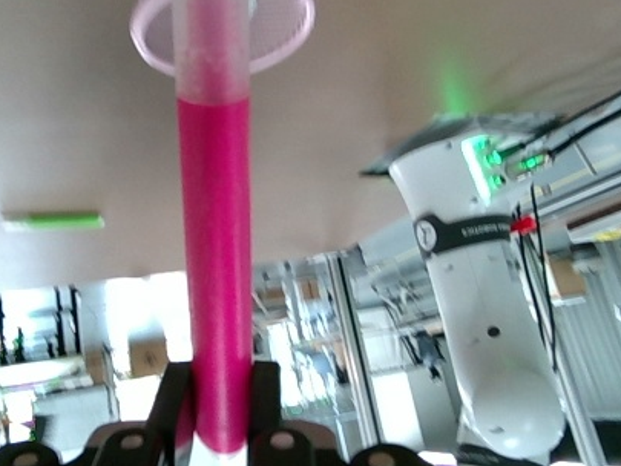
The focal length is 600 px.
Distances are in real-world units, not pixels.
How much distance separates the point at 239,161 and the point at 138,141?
0.522 meters

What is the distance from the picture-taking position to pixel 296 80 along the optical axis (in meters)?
0.551

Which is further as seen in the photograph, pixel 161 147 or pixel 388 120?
pixel 388 120

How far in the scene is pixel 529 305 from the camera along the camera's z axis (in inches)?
30.11

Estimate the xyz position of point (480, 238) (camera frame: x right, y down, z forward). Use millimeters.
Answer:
(212, 5, 764)

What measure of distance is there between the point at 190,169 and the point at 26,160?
54.8 centimetres

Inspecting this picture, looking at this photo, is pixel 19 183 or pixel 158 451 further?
pixel 19 183

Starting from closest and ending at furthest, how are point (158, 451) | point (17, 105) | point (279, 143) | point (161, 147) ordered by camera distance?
point (158, 451), point (17, 105), point (161, 147), point (279, 143)

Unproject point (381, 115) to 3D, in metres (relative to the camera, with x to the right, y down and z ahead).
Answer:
(0.079, -0.134, 0.674)

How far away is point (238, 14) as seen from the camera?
10.3 centimetres

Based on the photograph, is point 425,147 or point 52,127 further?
point 425,147

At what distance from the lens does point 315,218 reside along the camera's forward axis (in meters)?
1.074

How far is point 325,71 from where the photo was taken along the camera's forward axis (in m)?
0.543

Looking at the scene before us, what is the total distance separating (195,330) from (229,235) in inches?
1.07

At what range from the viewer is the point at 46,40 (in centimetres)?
40.6

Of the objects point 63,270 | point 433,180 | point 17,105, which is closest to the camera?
point 17,105

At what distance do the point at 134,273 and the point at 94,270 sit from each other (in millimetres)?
111

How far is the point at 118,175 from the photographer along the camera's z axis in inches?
26.96

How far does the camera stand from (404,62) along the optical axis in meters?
0.559

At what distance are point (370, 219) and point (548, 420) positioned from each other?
0.561 metres

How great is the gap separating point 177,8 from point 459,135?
0.709 meters

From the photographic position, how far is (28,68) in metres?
0.432

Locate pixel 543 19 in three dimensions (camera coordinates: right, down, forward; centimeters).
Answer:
(21.0, -19.4, 53.6)
